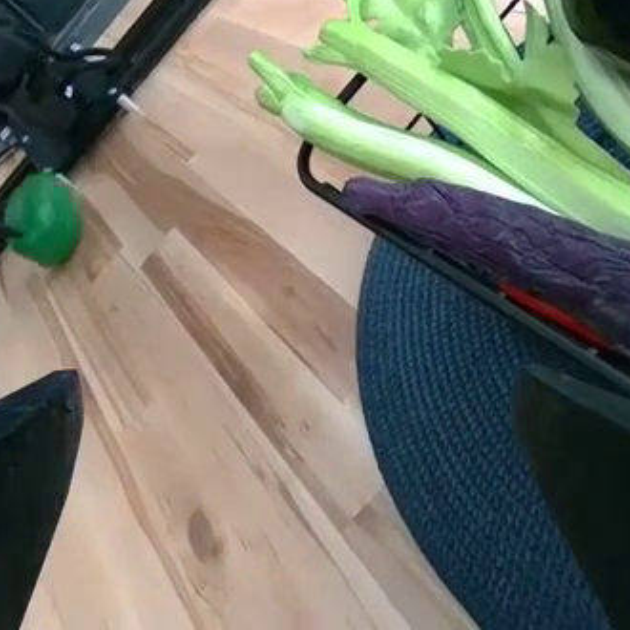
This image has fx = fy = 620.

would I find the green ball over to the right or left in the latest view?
left

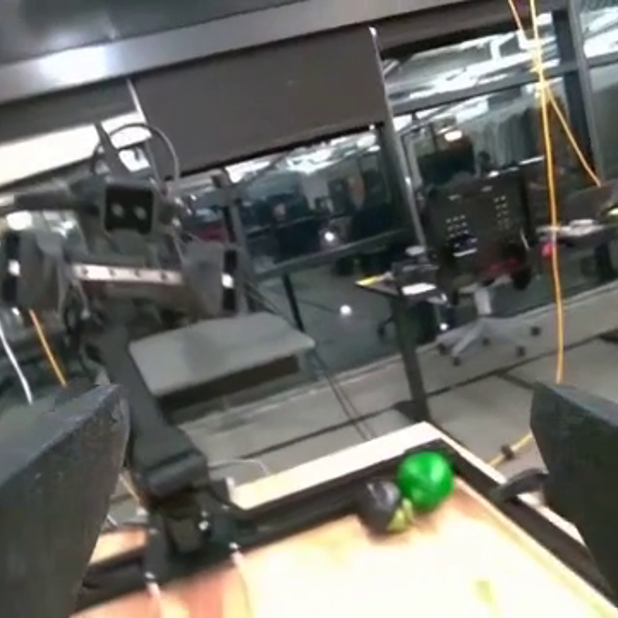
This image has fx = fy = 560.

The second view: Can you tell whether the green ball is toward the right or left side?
right

